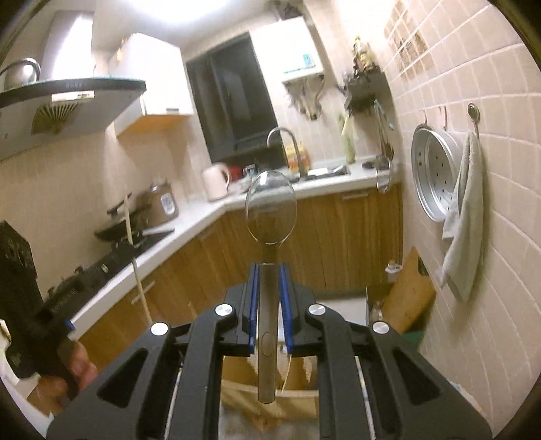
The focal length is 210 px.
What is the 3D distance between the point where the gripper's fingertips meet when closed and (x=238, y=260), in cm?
124.0

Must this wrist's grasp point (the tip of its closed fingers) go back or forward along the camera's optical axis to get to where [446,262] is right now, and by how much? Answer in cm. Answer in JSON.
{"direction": "forward", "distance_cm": 19.8}

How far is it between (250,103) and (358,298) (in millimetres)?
1734

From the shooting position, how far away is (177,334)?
68 millimetres

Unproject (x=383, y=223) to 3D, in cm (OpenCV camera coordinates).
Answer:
(63.0, 2.0, 103.4)

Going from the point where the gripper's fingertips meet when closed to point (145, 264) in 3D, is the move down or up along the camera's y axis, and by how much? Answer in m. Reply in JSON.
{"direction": "down", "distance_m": 0.132}

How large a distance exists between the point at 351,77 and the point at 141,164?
1466 millimetres

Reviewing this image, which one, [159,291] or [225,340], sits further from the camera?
[159,291]

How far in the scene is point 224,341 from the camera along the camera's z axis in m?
0.066

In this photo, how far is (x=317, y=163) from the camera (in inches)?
61.05

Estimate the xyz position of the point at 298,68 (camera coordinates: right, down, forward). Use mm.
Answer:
(202, -1081, 1184)

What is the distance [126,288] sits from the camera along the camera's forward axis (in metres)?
0.570

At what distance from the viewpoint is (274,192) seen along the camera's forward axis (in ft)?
0.443

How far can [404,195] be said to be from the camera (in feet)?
2.974

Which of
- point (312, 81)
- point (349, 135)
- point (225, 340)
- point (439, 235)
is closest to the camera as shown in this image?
point (225, 340)

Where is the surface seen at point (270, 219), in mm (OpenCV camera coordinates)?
(0, 0, 128)

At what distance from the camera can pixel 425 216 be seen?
2.133 ft

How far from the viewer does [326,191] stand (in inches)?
41.45

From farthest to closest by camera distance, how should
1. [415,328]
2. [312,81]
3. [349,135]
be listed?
[312,81], [349,135], [415,328]

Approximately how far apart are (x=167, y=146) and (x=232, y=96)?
71.0cm

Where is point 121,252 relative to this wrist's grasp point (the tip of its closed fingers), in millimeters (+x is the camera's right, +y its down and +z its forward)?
(-134, -8, 21)

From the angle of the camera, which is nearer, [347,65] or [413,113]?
[413,113]

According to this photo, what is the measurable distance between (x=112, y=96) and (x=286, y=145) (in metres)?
1.256

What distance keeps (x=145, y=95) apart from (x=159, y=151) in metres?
0.579

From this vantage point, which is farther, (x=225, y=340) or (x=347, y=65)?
(x=347, y=65)

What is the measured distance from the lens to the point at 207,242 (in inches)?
42.06

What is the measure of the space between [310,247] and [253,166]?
91.8 cm
